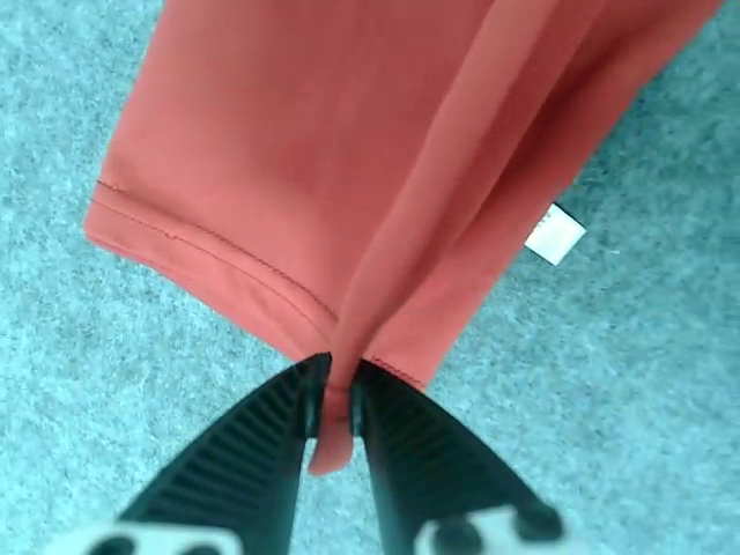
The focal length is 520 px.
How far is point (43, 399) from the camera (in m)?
0.22
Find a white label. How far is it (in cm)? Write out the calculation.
Pixel: (556, 235)
Endpoints: (540, 257), (571, 215)
Span in the image = sqrt((571 - 540)**2 + (257 - 215)**2) = 52 px
True span ~ 1.6 cm
Depth = focal length * true span / span in the image = 520 * 1.6 / 52 = 16.0 cm
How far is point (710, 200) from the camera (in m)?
0.15
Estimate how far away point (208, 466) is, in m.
0.09
